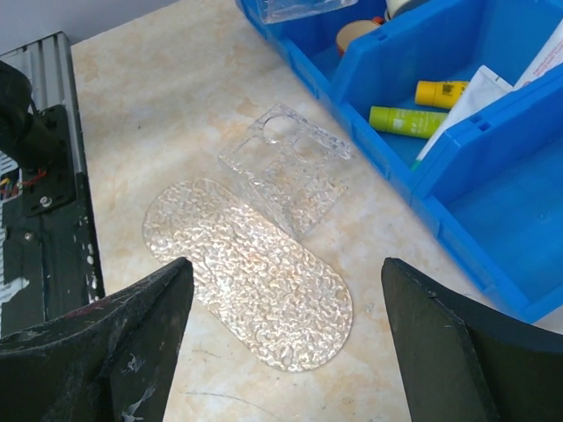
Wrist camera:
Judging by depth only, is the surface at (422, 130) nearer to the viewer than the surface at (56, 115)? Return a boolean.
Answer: True
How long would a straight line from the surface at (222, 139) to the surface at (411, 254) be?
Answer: Approximately 11.5 inches.
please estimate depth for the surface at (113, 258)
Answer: Approximately 18.5 inches.
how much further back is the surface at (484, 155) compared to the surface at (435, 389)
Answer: Approximately 10.2 inches.
